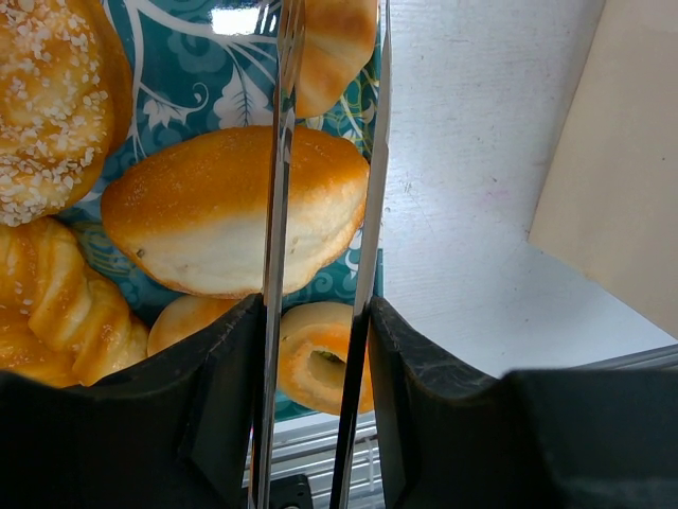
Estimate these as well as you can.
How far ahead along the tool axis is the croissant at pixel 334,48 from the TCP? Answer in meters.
Roughly 0.13m ahead of the tips.
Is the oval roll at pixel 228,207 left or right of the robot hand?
Pretty sure it's left.
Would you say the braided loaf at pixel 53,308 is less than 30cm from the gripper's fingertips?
yes
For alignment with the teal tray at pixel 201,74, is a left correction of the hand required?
yes
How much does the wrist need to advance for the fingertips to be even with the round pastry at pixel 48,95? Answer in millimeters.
53mm along the approach axis.
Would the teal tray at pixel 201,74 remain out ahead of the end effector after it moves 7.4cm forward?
yes
